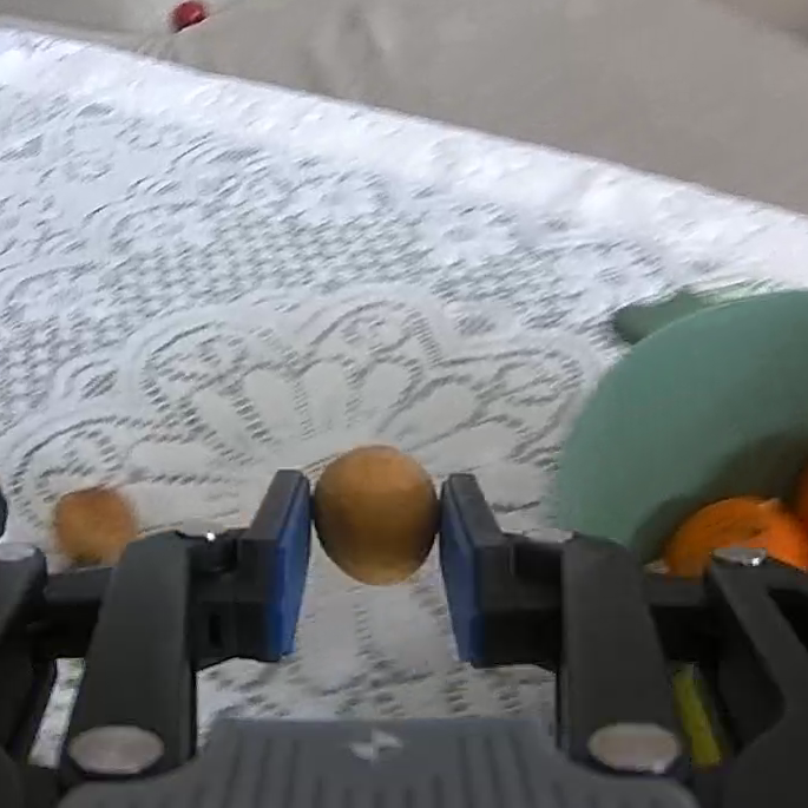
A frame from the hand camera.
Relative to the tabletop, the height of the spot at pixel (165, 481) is zero centimetres.
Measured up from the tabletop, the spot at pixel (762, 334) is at seven centimetres.
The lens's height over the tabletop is twenty-three centimetres.
